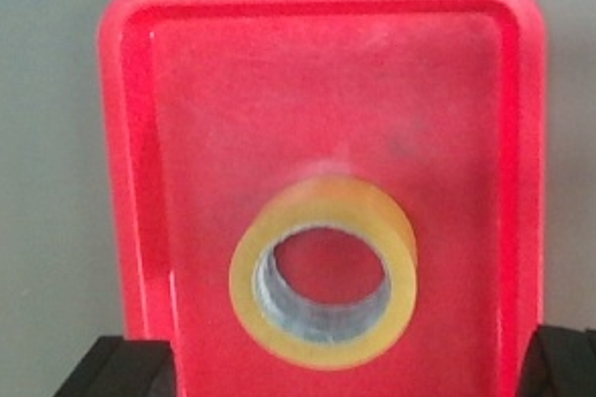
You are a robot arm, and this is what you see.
bigger irl out of the tape and the red tray near (x=246, y=88): the red tray
Shifting the tape near (x=305, y=331) onto where the red tray near (x=246, y=88) is means going, along the camera's axes, 4 cm left, 15 cm up and 1 cm forward.
